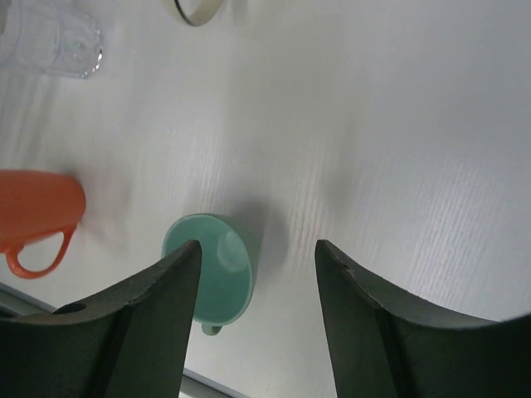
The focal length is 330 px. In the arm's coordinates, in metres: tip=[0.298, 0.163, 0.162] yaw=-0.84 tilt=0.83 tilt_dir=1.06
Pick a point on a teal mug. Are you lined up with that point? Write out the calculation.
Teal mug: pixel (229, 250)
Where the gripper would land if lowered straight down: (314, 208)
Error right in the picture ≈ -0.082 m
Error up in the picture ≈ -0.045 m
Picture right, in the arm's axes = (cos(yaw), sin(yaw)) = (cos(-0.84), sin(-0.84)) = (0.667, -0.745)
Picture up, in the arm's axes = (-sin(yaw), cos(yaw)) = (0.745, 0.667)
Move = error right * picture right + error up * picture up = -0.082 * (0.667, -0.745) + (-0.045) * (0.745, 0.667) = (-0.088, 0.031) m
Goal = tip + move = (0.298, 0.163) + (-0.088, 0.031) = (0.210, 0.194) m
Distance to move = sqrt((-0.088)^2 + 0.031^2) = 0.093 m
Lined up (within 0.02 m)? 0.093 >= 0.02, so no
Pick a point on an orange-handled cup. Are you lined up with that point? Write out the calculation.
Orange-handled cup: pixel (41, 203)
Where the gripper would land if lowered straight down: (314, 208)
Error right in the picture ≈ -0.262 m
Error up in the picture ≈ 0.000 m
Picture right, in the arm's axes = (cos(yaw), sin(yaw)) = (cos(-0.84), sin(-0.84)) = (0.667, -0.745)
Picture up, in the arm's axes = (-sin(yaw), cos(yaw)) = (0.745, 0.667)
Move = error right * picture right + error up * picture up = -0.262 * (0.667, -0.745) + 0.000 * (0.745, 0.667) = (-0.175, 0.195) m
Goal = tip + move = (0.298, 0.163) + (-0.175, 0.195) = (0.123, 0.358) m
Distance to move = sqrt((-0.175)^2 + 0.195^2) = 0.262 m
Lined up (within 0.02 m)? 0.262 >= 0.02, so no
